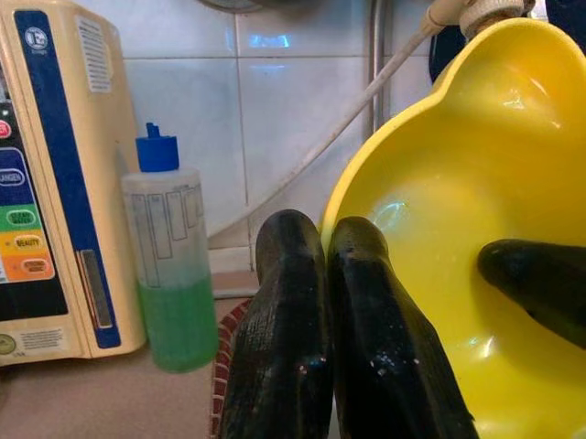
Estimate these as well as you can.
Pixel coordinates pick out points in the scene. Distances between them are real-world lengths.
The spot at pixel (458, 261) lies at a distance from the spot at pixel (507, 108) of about 6.3 centimeters.
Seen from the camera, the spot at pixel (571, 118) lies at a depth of 13.0 centimeters.
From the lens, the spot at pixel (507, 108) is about 13.8 centimeters away.
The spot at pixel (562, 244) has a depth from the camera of 14.4 centimeters.
